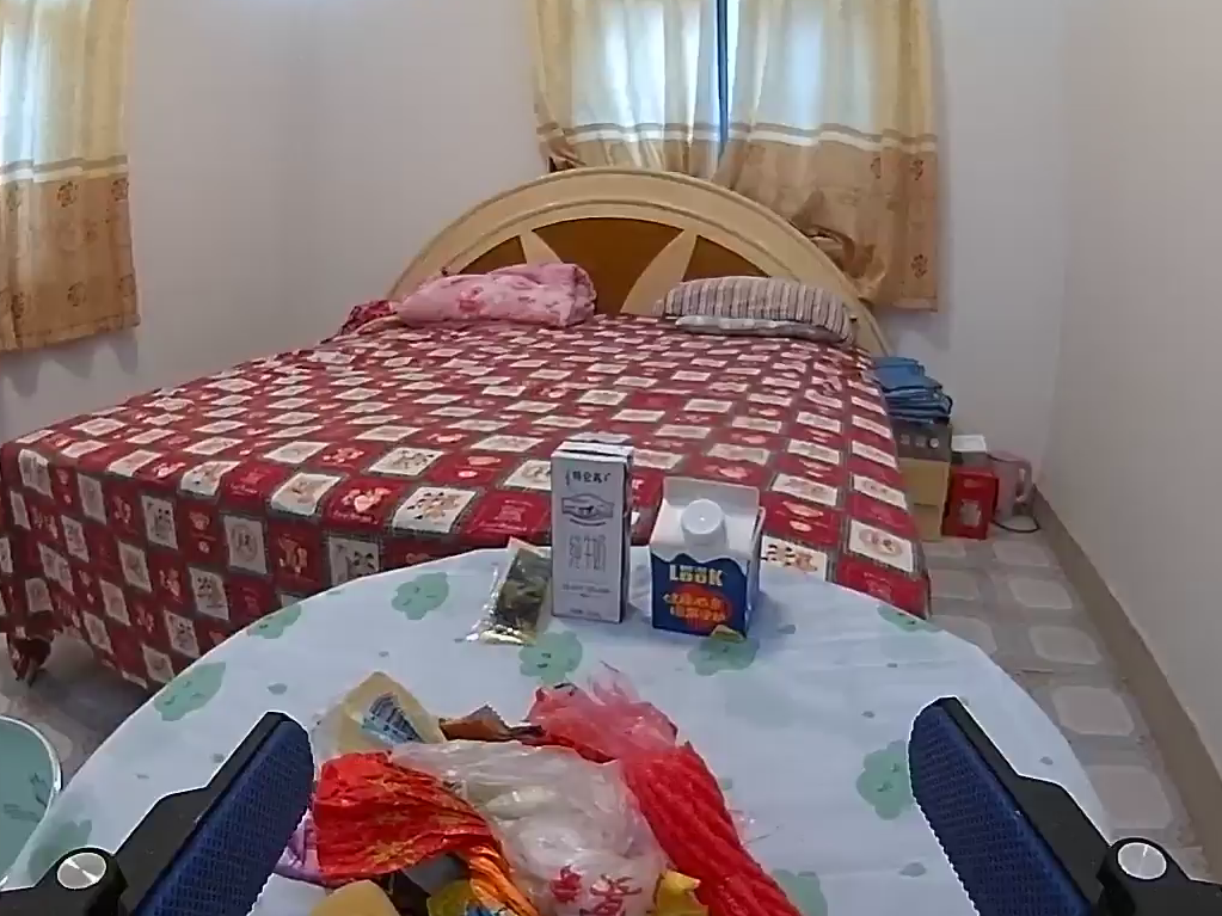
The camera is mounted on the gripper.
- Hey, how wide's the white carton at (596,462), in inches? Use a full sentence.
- The true width of the white carton at (596,462) is 2.3 in.
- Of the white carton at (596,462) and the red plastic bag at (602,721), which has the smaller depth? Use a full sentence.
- The white carton at (596,462) and the red plastic bag at (602,721) differ in depth, and the closer of them is the red plastic bag.
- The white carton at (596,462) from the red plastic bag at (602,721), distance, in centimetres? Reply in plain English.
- Straight-line distance, the white carton at (596,462) to the red plastic bag at (602,721): 22.9 cm.
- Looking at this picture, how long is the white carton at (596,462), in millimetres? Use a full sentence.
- The span of the white carton at (596,462) along its longest direction is 140 mm.
